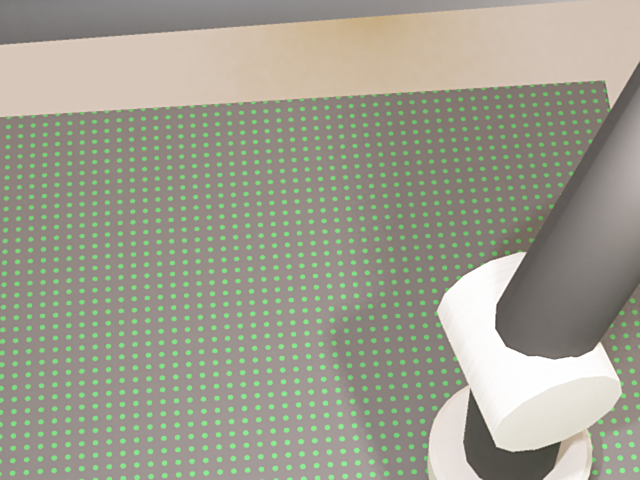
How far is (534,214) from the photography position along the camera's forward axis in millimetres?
1399

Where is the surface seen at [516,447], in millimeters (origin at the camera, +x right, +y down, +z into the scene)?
(123, 130, 1138)

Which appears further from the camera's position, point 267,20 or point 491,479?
point 491,479

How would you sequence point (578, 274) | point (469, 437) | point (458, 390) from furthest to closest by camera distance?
point (458, 390) → point (469, 437) → point (578, 274)

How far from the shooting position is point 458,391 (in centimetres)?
128.3

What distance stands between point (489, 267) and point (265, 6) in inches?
12.64

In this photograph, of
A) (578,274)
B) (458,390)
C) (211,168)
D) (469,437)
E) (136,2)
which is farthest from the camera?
(211,168)

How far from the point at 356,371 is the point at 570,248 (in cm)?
33.8

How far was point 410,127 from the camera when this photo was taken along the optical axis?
4.737 ft

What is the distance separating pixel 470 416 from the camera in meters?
1.203

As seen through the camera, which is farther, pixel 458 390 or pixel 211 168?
pixel 211 168

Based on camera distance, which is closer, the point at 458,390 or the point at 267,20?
the point at 267,20

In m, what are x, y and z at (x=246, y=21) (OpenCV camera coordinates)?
(-0.035, -0.105, 0.874)

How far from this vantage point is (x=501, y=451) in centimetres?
119.3

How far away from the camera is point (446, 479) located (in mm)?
1243

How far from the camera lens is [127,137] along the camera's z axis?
144.1 centimetres

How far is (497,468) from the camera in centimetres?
121.6

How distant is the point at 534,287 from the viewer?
106.1 centimetres

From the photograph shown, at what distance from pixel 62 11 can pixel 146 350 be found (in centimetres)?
50.8

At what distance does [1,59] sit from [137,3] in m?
1.648

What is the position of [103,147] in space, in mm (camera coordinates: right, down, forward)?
(-171, -73, 1436)

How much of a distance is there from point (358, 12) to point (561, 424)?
1.216ft

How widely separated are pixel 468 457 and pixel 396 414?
0.278 feet
